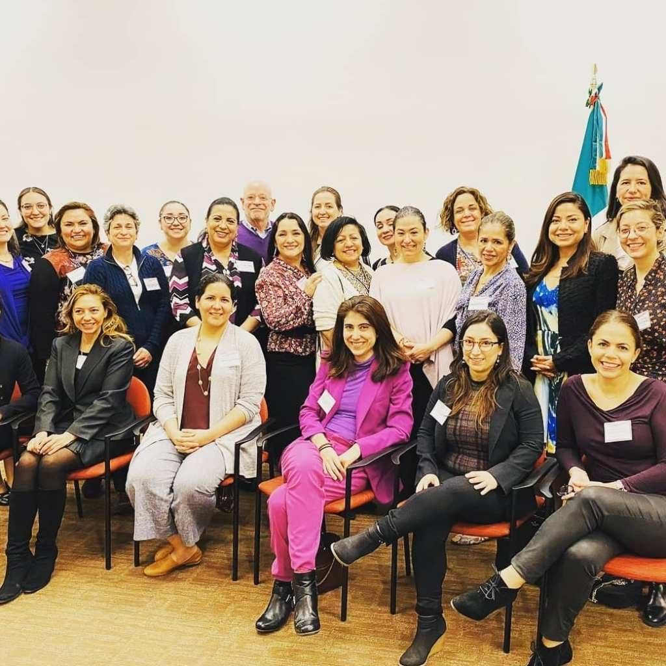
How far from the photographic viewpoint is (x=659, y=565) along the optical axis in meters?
1.99

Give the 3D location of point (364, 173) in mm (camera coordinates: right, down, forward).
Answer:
(258, -1304, 5219)

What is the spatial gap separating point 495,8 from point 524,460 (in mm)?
3917

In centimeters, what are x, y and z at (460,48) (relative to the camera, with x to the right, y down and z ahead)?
(99, -220, 495)

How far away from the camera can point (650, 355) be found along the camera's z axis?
2480 mm

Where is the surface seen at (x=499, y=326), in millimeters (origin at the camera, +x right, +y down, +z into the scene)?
(621, -23, 2389)

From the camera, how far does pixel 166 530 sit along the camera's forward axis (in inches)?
105

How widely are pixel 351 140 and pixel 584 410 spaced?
3523 mm

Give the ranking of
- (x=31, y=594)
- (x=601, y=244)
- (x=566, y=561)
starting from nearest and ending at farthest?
(x=566, y=561) < (x=31, y=594) < (x=601, y=244)

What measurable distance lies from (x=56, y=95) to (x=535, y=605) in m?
5.53

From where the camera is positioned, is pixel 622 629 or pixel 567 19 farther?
pixel 567 19

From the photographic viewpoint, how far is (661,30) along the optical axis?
4.70m

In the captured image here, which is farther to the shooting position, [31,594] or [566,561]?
[31,594]

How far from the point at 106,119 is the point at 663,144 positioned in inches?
179

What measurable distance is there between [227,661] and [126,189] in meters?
4.52

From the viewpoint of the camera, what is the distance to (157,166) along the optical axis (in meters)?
5.60

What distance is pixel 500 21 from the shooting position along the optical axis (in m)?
4.88

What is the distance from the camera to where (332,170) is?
17.4 feet

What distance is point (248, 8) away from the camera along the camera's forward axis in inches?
206

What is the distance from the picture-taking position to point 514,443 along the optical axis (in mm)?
2375

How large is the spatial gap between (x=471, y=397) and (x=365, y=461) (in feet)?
1.54

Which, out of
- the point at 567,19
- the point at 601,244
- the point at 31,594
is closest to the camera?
the point at 31,594

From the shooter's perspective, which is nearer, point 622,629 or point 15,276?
point 622,629
